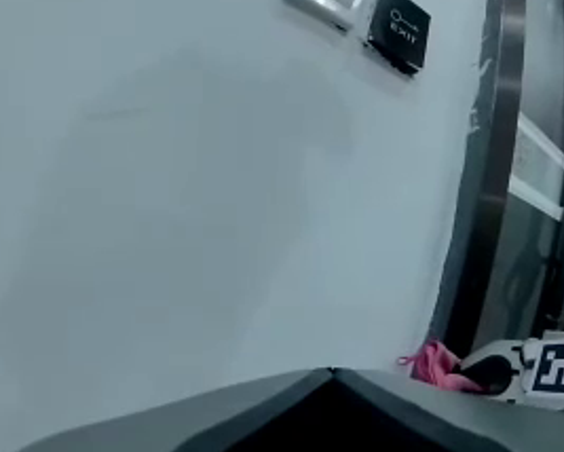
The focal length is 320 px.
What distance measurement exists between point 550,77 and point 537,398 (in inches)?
41.68

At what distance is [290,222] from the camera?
11.98 inches

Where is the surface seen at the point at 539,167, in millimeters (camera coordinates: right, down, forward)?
(771, -164, 762)

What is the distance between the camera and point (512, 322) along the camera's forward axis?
805 mm

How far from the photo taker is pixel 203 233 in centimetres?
27.6

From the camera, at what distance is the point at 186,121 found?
0.258 meters

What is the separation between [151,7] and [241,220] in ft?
0.661

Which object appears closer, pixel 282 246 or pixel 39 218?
pixel 39 218

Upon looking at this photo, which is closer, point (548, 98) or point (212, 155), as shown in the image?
point (212, 155)

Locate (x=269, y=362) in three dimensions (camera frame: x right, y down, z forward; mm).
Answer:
(-15, 135, 310)

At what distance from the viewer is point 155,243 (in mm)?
262

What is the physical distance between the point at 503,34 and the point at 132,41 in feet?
1.566

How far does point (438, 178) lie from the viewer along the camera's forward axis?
1.210ft

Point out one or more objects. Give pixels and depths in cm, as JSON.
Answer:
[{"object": "cloth", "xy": [434, 364], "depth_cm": 35.4}]

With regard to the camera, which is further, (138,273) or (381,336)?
(381,336)

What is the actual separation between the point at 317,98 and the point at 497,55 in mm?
294

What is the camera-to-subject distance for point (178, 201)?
0.868 feet

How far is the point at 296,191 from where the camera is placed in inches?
11.91
